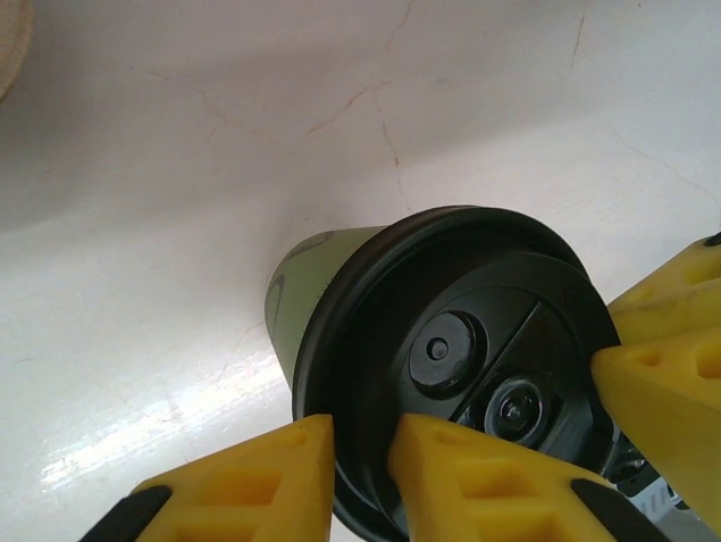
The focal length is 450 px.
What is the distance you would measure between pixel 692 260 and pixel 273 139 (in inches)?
5.99

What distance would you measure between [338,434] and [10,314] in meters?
0.14

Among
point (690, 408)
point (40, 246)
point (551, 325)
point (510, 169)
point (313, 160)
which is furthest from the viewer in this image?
point (510, 169)

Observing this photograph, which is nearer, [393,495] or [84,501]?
[393,495]

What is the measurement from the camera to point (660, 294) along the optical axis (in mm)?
110

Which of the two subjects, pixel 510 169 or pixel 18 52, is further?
pixel 510 169

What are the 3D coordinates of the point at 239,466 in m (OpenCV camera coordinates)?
(-0.019, 0.031, 0.071)

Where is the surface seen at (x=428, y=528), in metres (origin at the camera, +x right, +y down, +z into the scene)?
(0.010, 0.037, 0.063)

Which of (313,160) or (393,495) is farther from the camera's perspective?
(313,160)

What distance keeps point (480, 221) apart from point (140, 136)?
135 mm

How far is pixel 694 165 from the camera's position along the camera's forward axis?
11.85 inches

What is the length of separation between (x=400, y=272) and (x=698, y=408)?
6.0cm

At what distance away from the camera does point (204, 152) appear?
178 mm

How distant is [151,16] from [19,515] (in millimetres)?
195

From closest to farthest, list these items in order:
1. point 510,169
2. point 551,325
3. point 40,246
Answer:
point 551,325
point 40,246
point 510,169

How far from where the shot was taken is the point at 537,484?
63 mm

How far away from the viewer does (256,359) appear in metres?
0.20

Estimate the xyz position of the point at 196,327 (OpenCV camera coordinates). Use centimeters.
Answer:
(-6.8, 2.4, 18.7)

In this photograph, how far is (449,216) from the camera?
98 mm

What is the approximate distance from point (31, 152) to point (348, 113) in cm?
12.2

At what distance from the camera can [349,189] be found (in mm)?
204

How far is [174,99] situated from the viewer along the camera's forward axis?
0.17 metres

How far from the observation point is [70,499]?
6.96 inches
